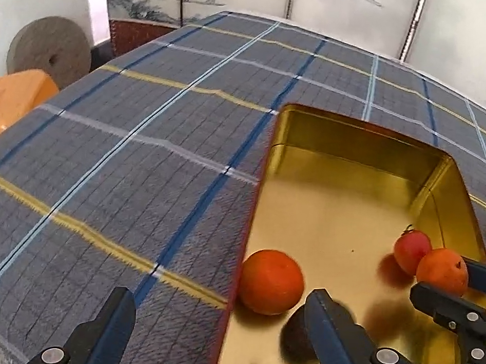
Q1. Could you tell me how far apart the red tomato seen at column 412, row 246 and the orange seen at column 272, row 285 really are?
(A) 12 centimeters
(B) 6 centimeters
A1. (A)

